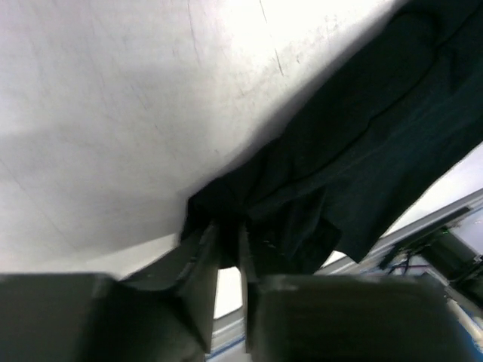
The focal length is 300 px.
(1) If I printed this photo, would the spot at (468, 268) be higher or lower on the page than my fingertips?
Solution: Lower.
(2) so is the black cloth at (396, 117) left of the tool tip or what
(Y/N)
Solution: N.
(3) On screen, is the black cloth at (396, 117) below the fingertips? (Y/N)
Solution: N.
